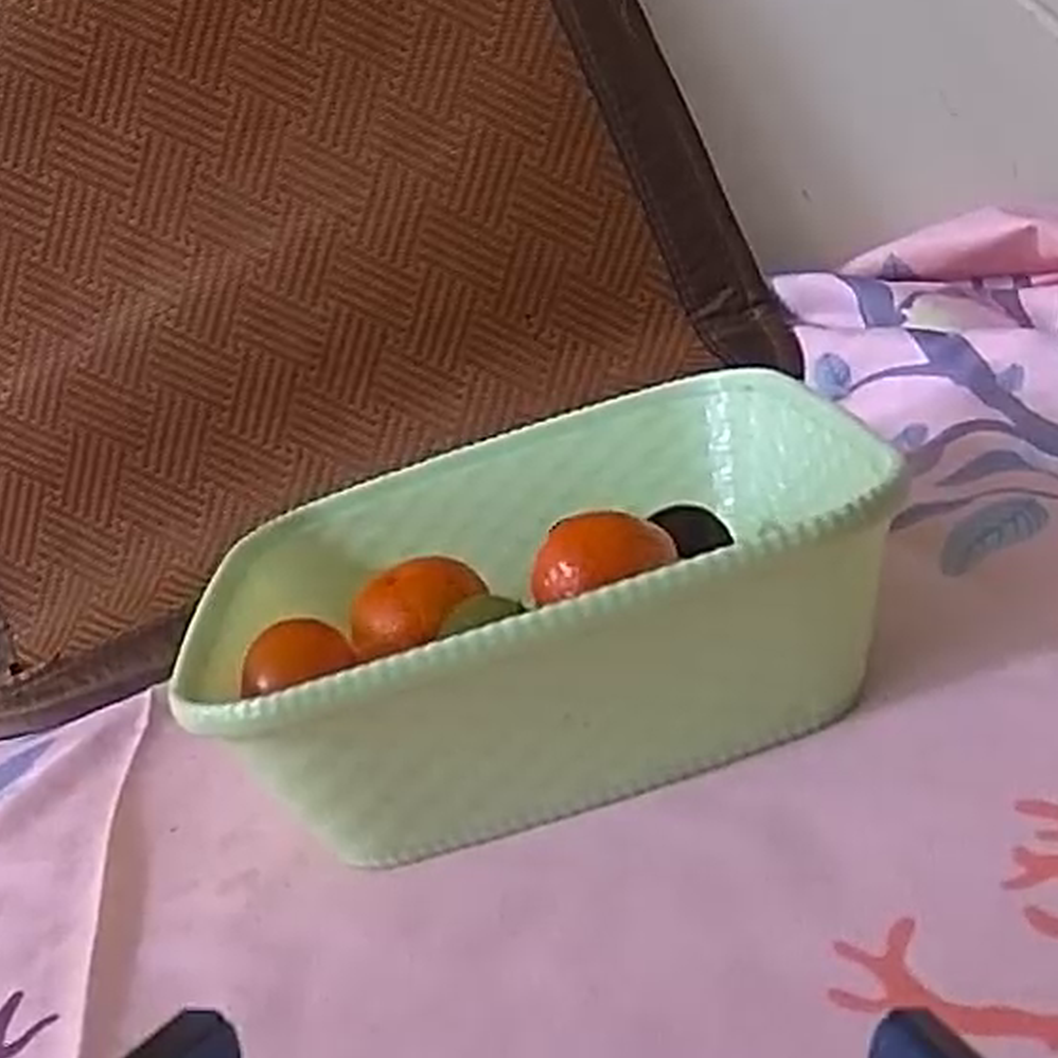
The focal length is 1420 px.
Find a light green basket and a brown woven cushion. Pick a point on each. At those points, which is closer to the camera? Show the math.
Light green basket: at (574, 706), depth ≈ 29.8 cm
Brown woven cushion: at (269, 159), depth ≈ 53.4 cm
Compare the depths: 29.8 < 53.4
Answer: light green basket
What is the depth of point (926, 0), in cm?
56.6
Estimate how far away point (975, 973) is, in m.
0.23
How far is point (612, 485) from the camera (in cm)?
43.7
